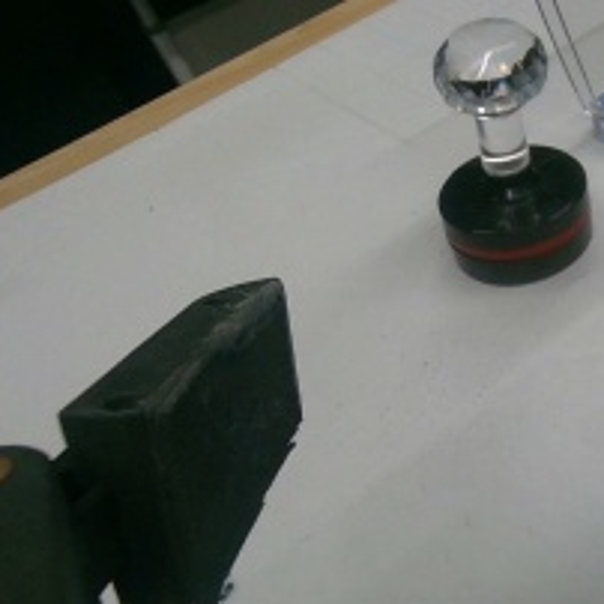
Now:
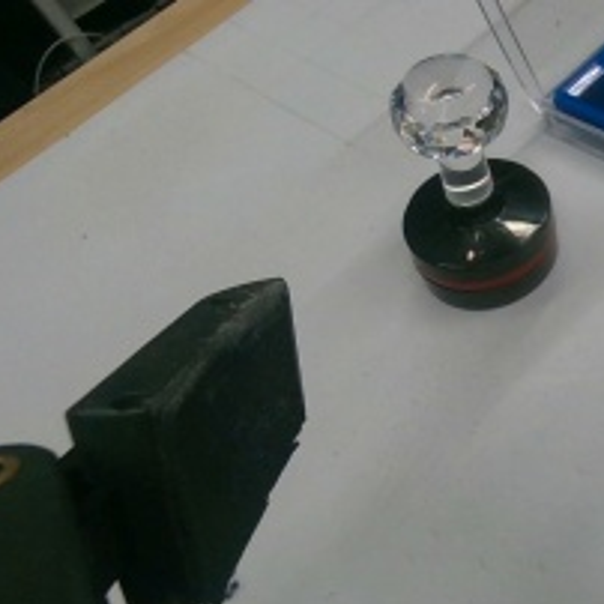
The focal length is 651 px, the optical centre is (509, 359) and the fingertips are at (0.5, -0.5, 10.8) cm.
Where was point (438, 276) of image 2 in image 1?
[467, 245]
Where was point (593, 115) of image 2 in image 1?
out of view
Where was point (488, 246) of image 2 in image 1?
[520, 218]
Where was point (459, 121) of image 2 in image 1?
[496, 79]
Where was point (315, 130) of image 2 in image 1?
[376, 130]
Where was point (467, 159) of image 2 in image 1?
[504, 127]
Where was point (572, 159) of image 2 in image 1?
out of view
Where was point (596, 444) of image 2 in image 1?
out of view
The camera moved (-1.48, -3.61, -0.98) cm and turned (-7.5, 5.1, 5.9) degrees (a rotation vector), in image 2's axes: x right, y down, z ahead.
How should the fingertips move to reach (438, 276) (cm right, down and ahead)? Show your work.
Same point in image 1: (467, 245)
Lens distortion: small
With the camera's turn undone = (467, 245) rotated by (7.5, -5.1, -5.9) degrees = (389, 161)
Shift in y = 161 - 276 = -115 px
Pixels from centre = 161 - 359 = -198 px
Depth = (focal length × move down - pixels from centre × move ahead) / shift = (651 × (-3.61) - (-198) × (-0.98)) / (-115) = (-2350.11 - 194.04) / (-115) = -2544.15 / (-115) = 22.1 cm
Right of the camera = (x - centre x) × depth / focal length = (438 - 509) × 22.1 / 651 = -2.4 cm
Down from the camera = (y - centre y) × depth / focal length = (276 - 359) × 22.1 / 651 = -2.8 cm
From the fingertips = (right, down, depth) - fingertips = (-2.4, -2.8, 22.1) - (0.5, -0.5, 10.8) = (-2.9, -2.3, 11.3) cm
Between the fingers? no
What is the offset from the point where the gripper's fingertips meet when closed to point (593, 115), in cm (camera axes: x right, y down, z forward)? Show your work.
Same point in image 1: out of view, so can't triangulate
Depth by eye ≈ 24.7 cm
Right of the camera = (x - centre x) × depth / focal length = (593 - 509) × 24.7 / 651 = 3.2 cm
Down from the camera = (y - centre y) × depth / focal length = (115 - 359) × 24.7 / 651 = -9.3 cm
From the fingertips = (right, down, depth) - fingertips = (3.2, -9.3, 24.7) - (0.5, -0.5, 10.8) = (2.7, -8.8, 13.9) cm
Between the fingers? no
